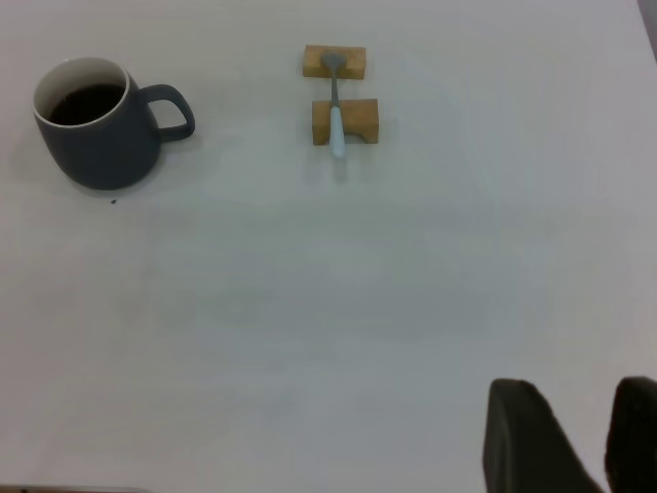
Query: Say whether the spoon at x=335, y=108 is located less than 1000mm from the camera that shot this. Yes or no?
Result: yes
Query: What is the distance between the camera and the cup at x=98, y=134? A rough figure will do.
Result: approx. 514mm
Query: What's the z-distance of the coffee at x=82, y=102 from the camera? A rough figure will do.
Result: approx. 554mm
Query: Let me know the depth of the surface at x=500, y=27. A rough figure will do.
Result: approx. 674mm
